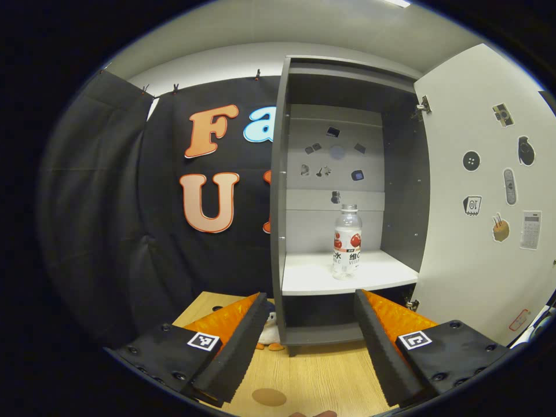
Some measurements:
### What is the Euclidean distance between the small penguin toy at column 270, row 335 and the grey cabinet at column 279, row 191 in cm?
49.2 centimeters

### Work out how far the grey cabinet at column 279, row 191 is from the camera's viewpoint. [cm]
33.6 centimeters

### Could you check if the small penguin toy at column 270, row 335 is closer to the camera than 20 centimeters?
no

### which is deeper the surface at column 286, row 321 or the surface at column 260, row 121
the surface at column 260, row 121

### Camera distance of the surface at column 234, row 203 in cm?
83.4 centimeters

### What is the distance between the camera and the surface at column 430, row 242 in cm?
30.3 centimeters

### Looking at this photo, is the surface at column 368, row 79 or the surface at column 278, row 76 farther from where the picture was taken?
the surface at column 278, row 76

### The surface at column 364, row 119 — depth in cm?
58.4 centimeters

